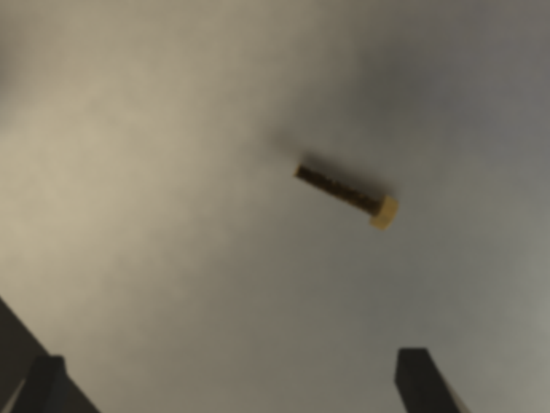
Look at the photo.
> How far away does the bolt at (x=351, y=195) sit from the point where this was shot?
Approx. 18.9 centimetres
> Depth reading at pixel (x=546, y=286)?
Approx. 20.0 centimetres
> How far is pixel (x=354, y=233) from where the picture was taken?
Approx. 20.4 centimetres
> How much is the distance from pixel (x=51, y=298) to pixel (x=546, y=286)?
Approx. 20.2 centimetres
